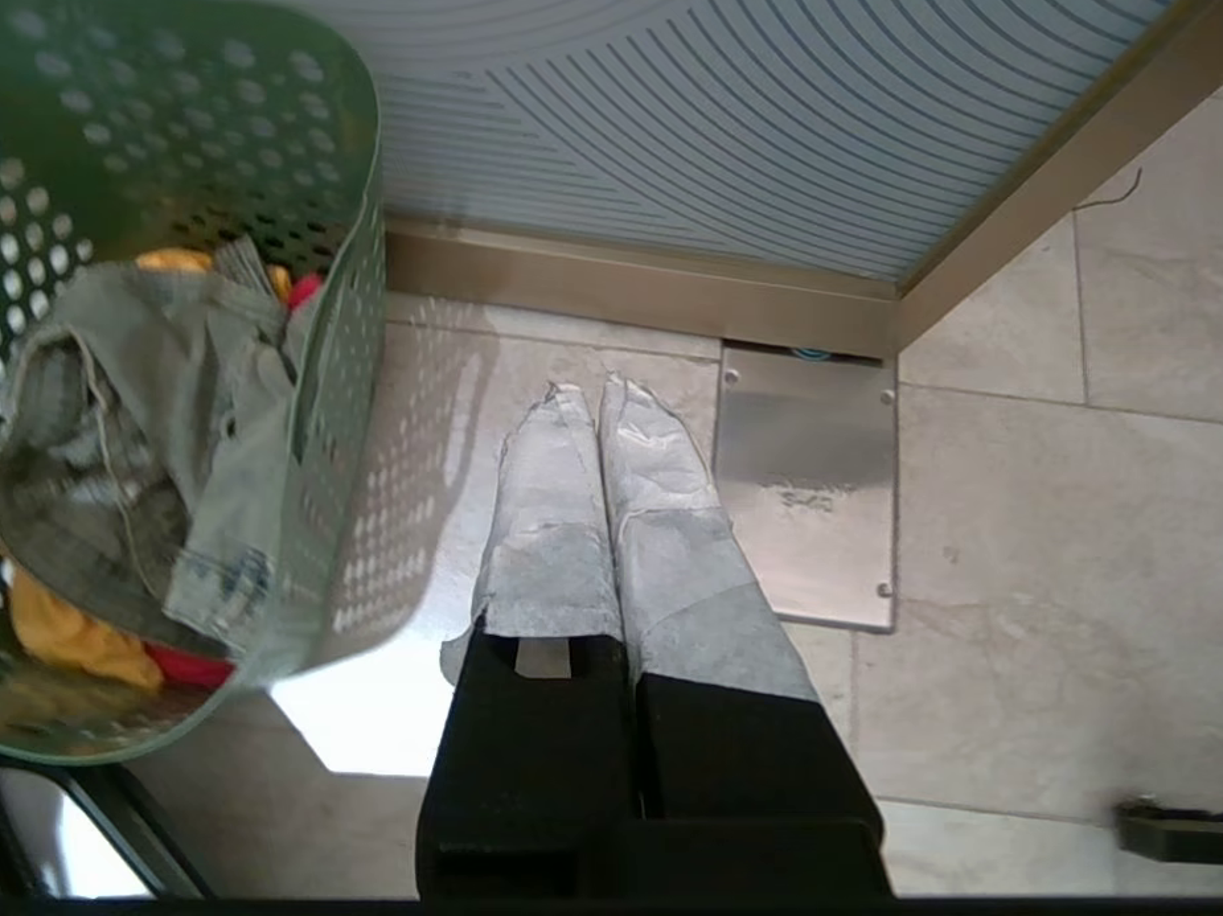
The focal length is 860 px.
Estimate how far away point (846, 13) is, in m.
0.427
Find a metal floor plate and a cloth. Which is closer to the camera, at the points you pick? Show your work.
Metal floor plate: pixel (805, 424), depth ≈ 76.4 cm
Cloth: pixel (135, 475), depth ≈ 56.8 cm
Depths: 56.8 < 76.4
Closer: cloth
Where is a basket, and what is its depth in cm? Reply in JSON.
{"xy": [36, 124], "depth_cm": 57.5}
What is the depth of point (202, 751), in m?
0.682
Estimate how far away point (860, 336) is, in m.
0.737
